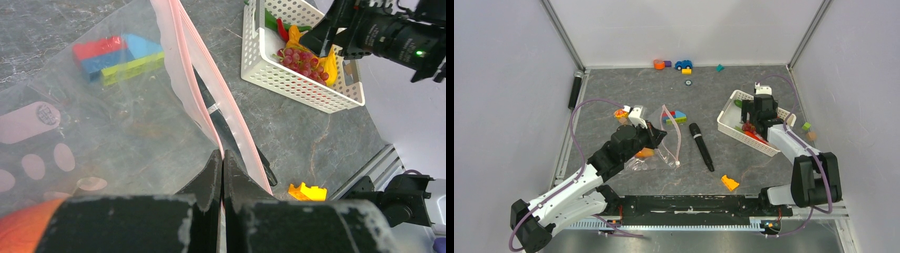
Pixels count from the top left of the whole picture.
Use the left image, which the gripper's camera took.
Question: Looking at this photo, what's the depth of the bag seen at <105, 120>?
Answer: Its depth is about 302 mm.

Question: Is point <419, 70> in excess of 600 mm from the lens?
Answer: no

Question: At what distance from the camera does point <298, 56> appear?
Answer: The depth is 495 mm.

Question: Looking at this photo, what's the depth of point <57, 133>?
Answer: The camera is 271 mm from point <57, 133>.

Question: How far from the camera would you say point <215, 199> is?
Answer: Maybe 76 mm.

Question: Find the distance between point <215, 199> and the bag seen at <105, 120>.
Answer: Around 277 mm.

Question: If I'm looking through this camera, how far away is point <364, 79>?
Answer: The camera is 683 mm from point <364, 79>.

Question: From the camera's point of view, is point <199, 26> more than 190 mm away?
Answer: yes

